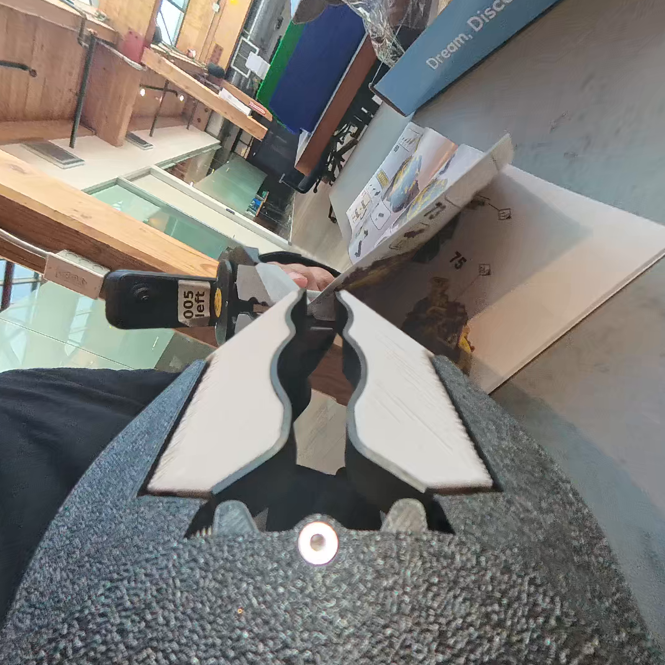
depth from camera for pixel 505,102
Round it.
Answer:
9 inches
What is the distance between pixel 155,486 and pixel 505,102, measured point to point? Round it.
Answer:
12 inches
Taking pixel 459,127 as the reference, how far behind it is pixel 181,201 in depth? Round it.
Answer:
174 inches
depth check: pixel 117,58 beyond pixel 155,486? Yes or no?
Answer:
yes
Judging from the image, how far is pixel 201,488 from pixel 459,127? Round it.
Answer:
13 inches
